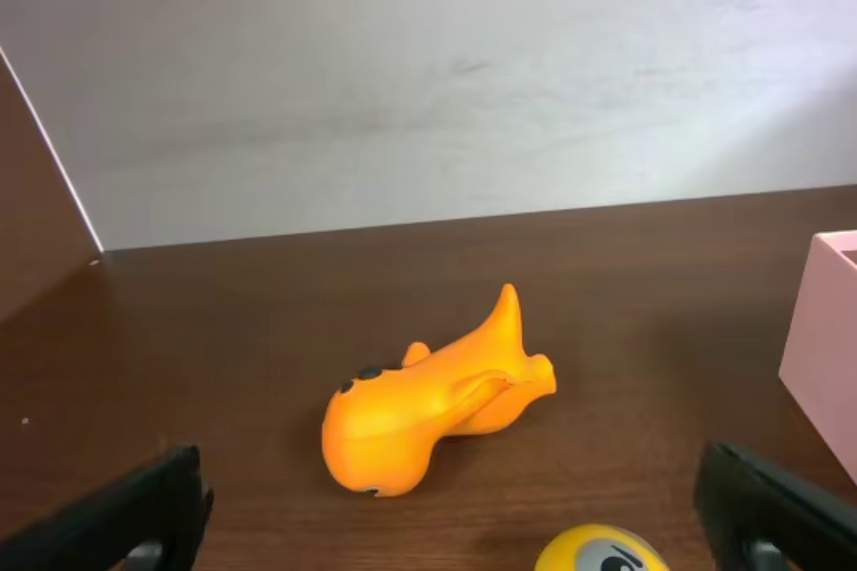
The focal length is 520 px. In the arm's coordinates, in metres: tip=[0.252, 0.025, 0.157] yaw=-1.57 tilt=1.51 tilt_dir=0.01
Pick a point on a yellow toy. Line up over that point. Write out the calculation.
Yellow toy: pixel (461, 389)
Where the gripper would land: below the image
Offset right in the image ≈ -0.011 m
Offset up in the image ≈ 0.151 m
Image right, in the arm's axes = (cos(yaw), sin(yaw)) = (cos(-1.57), sin(-1.57)) = (0.001, -1.000)
Image up, in the arm's axes = (-sin(yaw), cos(yaw)) = (1.000, 0.001)
Move = offset right × image right + offset up × image up = -0.011 × (0.001, -1.000) + 0.151 × (1.000, 0.001) = (0.151, 0.011) m
Goal = tip + move = (0.252, 0.025) + (0.151, 0.011) = (0.403, 0.036) m
Distance to move = √(0.151² + 0.011²) = 0.151 m
Lined up before the move (within 0.02 m)? 0.151 ≥ 0.02, so no
